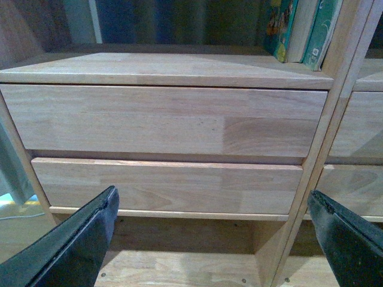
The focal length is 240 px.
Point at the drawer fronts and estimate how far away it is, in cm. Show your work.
Position in the image: (168, 119)
Edge pixels: (13, 121), (315, 127)
Size in the image = √((315 - 13)² + (127 - 121)²) = 302 px
Actual size ≈ 56.2 cm
Distance = focal length × actual size / size in the image = 240 × 56.2 / 302 = 44.7 cm
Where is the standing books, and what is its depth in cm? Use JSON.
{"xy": [299, 31], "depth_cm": 43.5}
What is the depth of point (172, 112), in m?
0.42
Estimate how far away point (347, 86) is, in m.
0.38
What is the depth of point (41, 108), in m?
0.43
